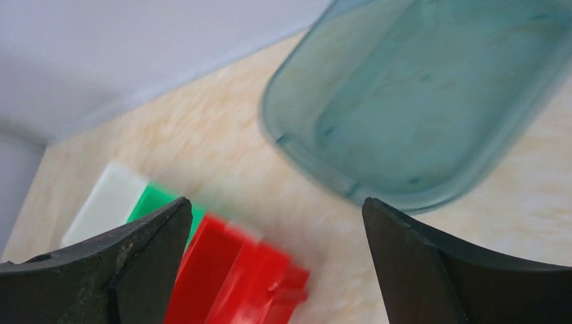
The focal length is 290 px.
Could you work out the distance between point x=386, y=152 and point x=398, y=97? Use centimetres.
7.6 cm.
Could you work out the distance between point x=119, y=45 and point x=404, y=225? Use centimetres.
62.8 cm.
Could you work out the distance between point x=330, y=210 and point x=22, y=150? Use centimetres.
88.2 cm.
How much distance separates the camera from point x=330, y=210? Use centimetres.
34.4 cm.
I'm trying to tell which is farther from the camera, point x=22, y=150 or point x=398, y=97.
Point x=22, y=150.
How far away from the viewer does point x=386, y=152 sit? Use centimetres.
34.1 cm.
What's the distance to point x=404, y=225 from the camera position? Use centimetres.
10.3 cm.
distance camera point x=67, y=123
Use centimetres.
76.0 cm.
